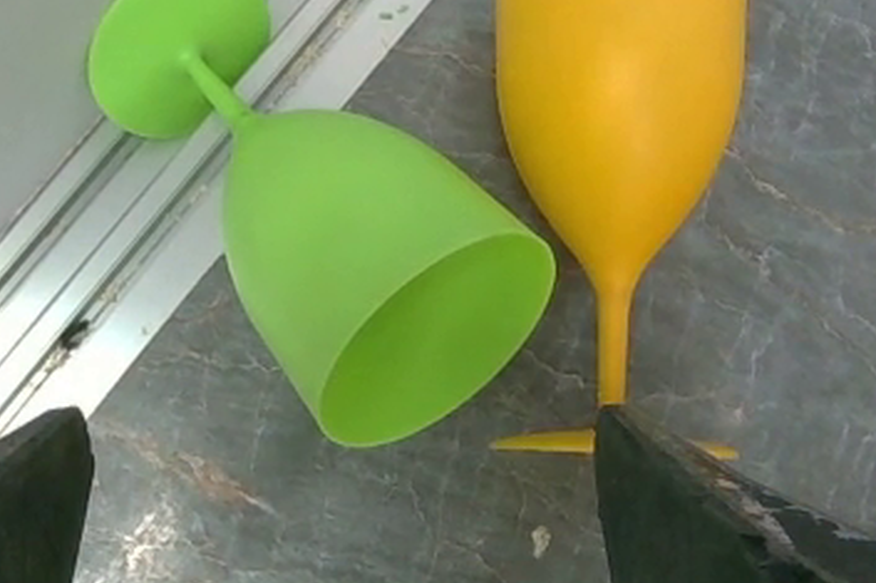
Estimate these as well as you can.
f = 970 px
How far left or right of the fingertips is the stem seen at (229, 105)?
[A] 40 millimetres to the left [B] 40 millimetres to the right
[A]
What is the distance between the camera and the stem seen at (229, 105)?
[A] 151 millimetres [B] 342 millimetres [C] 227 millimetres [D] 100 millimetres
[B]
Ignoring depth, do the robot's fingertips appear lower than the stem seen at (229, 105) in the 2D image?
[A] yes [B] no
[A]
